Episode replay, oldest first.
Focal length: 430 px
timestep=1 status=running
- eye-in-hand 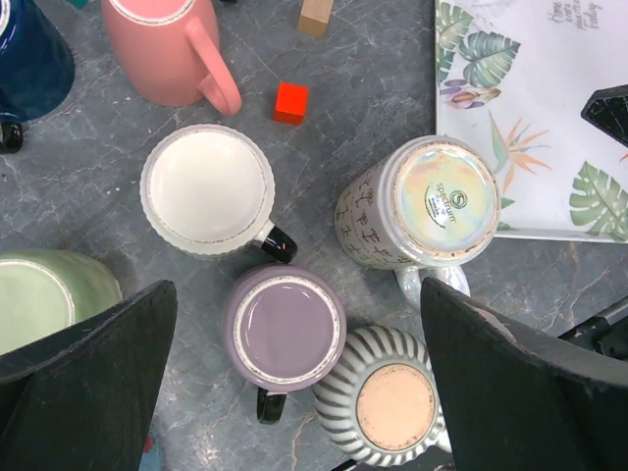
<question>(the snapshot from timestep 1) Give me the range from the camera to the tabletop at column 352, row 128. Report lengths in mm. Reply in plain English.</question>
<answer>The tabletop at column 352, row 128 appears at a camera distance of 389 mm.</answer>
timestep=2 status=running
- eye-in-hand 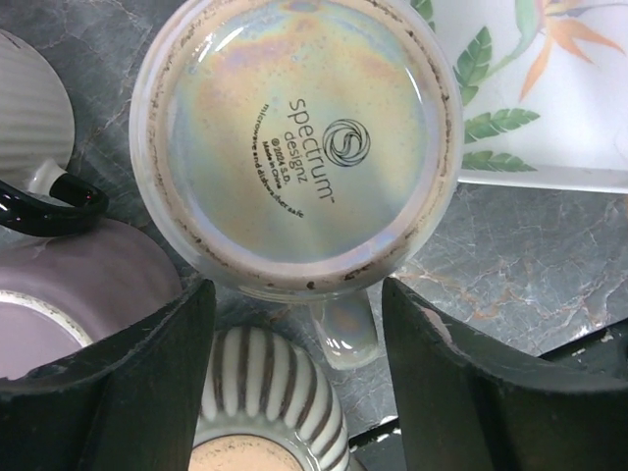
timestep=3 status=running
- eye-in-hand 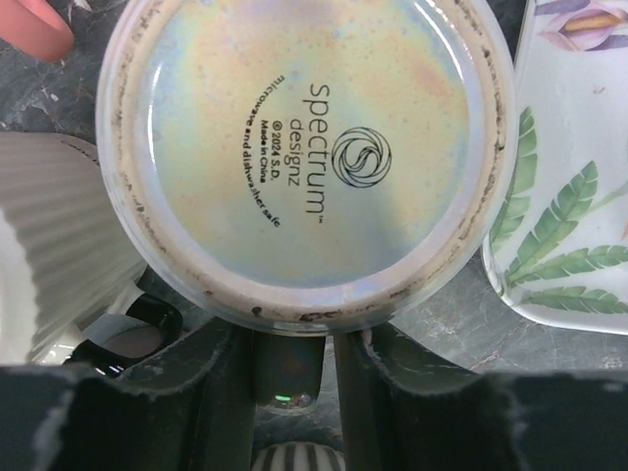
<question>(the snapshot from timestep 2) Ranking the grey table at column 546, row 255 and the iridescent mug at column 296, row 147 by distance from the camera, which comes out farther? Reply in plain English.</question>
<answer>As for the grey table at column 546, row 255 and the iridescent mug at column 296, row 147, the farther away is the grey table.</answer>
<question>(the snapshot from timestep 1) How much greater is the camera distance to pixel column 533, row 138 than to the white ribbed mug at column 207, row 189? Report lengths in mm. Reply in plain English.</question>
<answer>Along the depth axis, pixel column 533, row 138 lies beyond the white ribbed mug at column 207, row 189 by 154 mm.</answer>
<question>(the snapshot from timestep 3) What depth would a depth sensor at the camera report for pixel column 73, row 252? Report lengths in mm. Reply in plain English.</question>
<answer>The range from the camera to pixel column 73, row 252 is 134 mm.</answer>
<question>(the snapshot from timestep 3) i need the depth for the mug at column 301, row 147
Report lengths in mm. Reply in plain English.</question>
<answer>The estimated depth of the mug at column 301, row 147 from the camera is 84 mm.</answer>
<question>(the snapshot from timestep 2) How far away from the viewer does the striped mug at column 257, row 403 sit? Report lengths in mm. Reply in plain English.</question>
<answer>The z-distance from the camera to the striped mug at column 257, row 403 is 169 mm.</answer>
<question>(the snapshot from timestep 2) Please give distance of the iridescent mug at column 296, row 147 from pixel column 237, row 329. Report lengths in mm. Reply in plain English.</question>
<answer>Taking depth into account, the iridescent mug at column 296, row 147 and pixel column 237, row 329 are 135 mm apart.</answer>
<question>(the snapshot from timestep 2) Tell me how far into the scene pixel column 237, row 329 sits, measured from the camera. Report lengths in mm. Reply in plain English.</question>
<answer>Pixel column 237, row 329 sits 217 mm from the camera.</answer>
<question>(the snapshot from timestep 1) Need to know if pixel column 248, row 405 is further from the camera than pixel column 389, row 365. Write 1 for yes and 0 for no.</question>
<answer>1</answer>
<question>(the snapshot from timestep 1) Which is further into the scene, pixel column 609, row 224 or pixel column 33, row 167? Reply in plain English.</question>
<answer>When pixel column 609, row 224 and pixel column 33, row 167 are compared by camera distance, the farther is pixel column 609, row 224.</answer>
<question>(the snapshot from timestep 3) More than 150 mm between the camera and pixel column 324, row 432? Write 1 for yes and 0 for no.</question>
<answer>1</answer>
